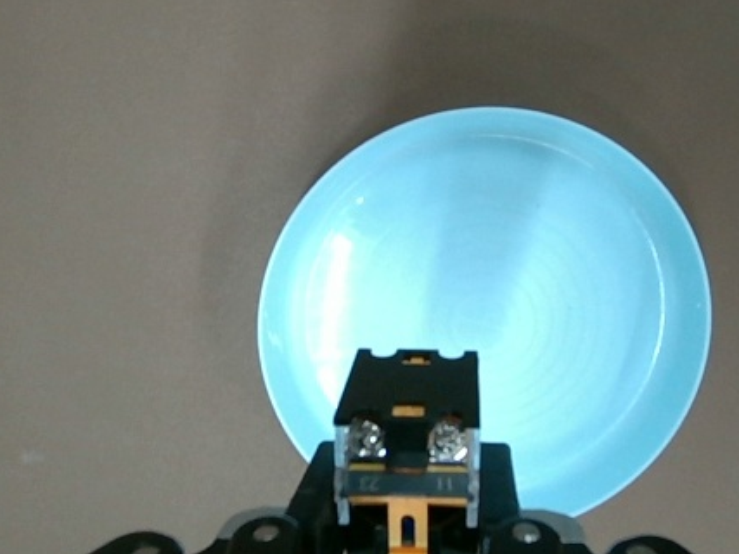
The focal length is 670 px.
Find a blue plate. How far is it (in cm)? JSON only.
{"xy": [501, 232], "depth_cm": 27.5}
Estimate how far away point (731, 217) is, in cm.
28.3
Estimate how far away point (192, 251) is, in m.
0.276
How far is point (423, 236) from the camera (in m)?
0.274
